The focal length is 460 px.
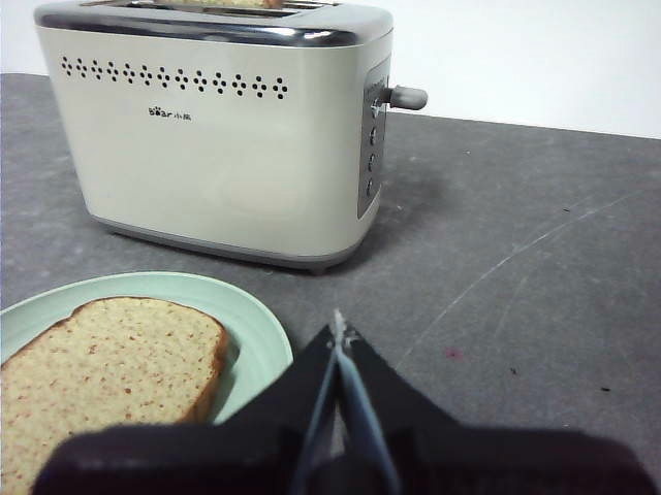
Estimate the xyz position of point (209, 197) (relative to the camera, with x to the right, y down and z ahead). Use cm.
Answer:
(-9.5, -3.6, 34.0)

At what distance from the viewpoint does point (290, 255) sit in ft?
1.148

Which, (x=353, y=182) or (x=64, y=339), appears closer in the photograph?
(x=64, y=339)

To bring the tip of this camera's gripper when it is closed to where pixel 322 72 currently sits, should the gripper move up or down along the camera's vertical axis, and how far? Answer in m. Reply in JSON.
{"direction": "up", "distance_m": 0.130}

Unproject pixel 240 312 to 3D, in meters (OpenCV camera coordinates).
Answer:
(-0.064, 0.044, 0.302)

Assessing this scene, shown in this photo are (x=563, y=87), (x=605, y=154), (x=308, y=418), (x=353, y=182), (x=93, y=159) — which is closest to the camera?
(x=308, y=418)

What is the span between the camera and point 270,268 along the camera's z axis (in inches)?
14.72

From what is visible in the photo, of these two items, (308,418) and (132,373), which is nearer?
(308,418)

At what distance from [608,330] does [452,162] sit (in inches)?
11.95

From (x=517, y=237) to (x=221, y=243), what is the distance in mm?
261

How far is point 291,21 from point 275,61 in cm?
2.7

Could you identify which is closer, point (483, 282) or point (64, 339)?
point (64, 339)

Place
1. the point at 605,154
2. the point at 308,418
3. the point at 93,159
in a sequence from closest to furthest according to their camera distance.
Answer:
the point at 308,418 < the point at 93,159 < the point at 605,154

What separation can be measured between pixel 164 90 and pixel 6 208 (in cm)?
25.5

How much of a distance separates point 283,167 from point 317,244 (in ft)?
0.212

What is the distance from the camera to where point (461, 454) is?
5.4 cm

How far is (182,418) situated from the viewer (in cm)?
23.0

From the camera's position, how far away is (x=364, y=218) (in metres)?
0.372

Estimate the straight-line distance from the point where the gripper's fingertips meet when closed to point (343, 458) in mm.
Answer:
48

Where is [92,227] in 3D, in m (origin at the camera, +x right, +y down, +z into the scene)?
(-0.221, -0.017, 0.420)

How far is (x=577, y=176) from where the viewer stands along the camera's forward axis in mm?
543

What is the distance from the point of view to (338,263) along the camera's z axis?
36.9cm

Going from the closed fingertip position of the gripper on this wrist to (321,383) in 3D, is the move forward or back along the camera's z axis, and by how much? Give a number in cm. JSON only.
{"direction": "back", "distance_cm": 3.9}

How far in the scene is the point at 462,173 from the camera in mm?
547

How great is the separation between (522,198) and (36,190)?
1.653ft

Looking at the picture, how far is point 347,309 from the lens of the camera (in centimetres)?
33.4

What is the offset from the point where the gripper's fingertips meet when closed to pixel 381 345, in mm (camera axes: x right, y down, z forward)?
(28, 40, 171)
